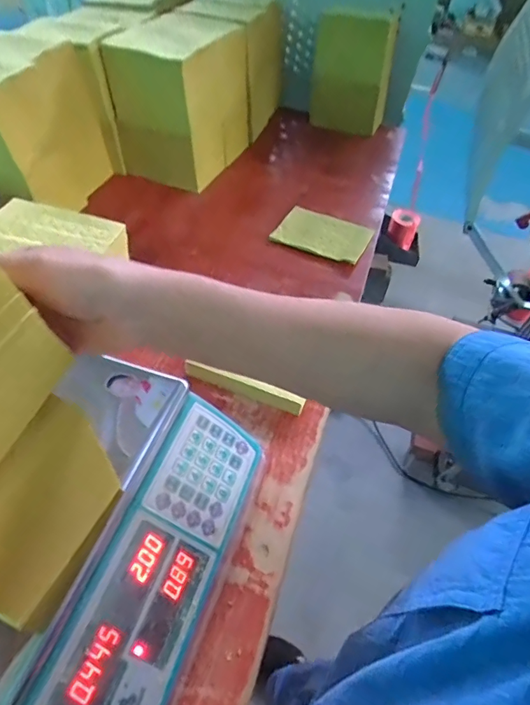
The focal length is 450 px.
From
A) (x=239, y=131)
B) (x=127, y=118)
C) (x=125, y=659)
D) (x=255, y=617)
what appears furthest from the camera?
(x=239, y=131)

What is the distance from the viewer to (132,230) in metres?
0.79

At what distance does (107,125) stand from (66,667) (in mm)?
814

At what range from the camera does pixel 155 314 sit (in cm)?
29.2

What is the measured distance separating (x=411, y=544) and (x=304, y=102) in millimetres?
1173

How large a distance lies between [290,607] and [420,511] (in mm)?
435

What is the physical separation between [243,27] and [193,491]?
78.6 centimetres

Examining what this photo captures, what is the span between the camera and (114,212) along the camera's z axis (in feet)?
2.56

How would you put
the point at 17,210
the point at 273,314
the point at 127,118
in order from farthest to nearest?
the point at 127,118, the point at 17,210, the point at 273,314

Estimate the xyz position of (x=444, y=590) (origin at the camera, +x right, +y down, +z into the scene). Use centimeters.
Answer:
(8.6, 11.4, 21.7)

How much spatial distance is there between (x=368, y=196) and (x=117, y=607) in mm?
805

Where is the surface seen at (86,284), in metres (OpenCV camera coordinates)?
(-0.109, -0.041, 0.277)

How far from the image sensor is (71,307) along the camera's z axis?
0.28 meters

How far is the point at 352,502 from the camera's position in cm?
126.9

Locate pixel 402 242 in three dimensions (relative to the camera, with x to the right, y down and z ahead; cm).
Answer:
(61.8, -49.7, 203.9)

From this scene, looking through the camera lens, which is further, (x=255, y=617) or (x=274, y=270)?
(x=274, y=270)

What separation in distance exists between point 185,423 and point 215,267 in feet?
1.25

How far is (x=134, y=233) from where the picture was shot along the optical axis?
0.79m

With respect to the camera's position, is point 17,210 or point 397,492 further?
point 397,492

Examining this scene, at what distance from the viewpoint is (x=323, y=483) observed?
4.214ft

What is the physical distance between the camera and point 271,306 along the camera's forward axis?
310mm

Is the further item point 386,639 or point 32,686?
point 32,686

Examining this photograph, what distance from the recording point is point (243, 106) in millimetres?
895
